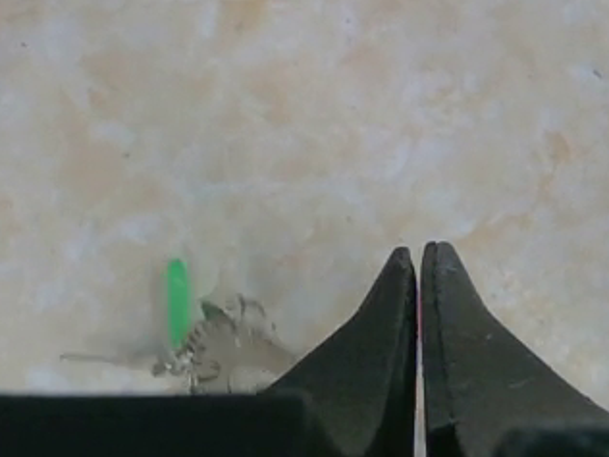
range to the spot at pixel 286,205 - 475 millimetres
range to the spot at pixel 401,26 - 503 millimetres
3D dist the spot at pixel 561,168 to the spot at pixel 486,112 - 56 millimetres
